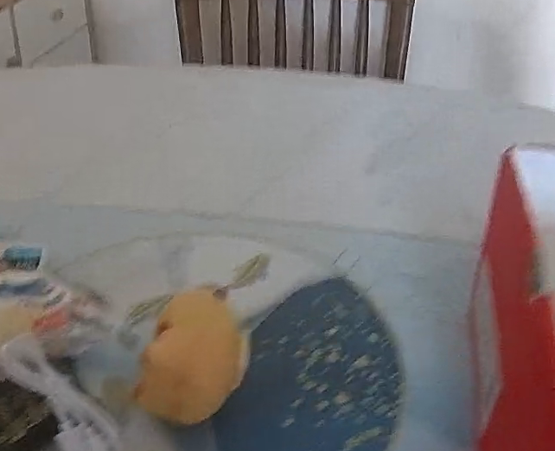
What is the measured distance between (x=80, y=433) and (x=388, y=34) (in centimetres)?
110.0

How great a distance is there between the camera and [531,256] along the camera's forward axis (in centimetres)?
24.8

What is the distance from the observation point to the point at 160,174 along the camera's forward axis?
1.689ft

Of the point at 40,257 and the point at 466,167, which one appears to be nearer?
the point at 40,257

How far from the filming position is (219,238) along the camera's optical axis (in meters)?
0.439

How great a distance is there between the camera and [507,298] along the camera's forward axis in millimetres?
274

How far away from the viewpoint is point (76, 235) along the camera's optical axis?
0.445m

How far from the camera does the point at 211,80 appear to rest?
68.0 cm

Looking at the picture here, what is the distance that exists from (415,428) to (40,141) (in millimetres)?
442

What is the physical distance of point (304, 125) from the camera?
0.587m

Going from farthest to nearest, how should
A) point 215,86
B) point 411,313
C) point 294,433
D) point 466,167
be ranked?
1. point 215,86
2. point 466,167
3. point 411,313
4. point 294,433

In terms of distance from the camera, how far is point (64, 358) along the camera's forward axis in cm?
32.3

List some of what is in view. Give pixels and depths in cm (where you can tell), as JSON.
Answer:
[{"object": "yellow-orange plush toy", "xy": [193, 361], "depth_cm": 28.2}, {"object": "pale table", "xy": [167, 145], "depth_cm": 55.5}, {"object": "coiled white cable", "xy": [61, 404]}, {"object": "open red cardboard box", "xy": [520, 387], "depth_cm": 22.9}, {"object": "small dark packet", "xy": [7, 424], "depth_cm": 27.0}, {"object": "table covering", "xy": [321, 421], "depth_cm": 30.7}]

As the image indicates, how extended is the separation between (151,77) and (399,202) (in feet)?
1.148

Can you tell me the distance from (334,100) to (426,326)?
32.6 centimetres

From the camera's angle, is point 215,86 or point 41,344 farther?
point 215,86

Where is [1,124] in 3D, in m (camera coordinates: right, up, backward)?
(-0.281, 0.113, -0.620)

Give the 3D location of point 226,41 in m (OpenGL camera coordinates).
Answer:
(-0.100, 0.372, -1.259)
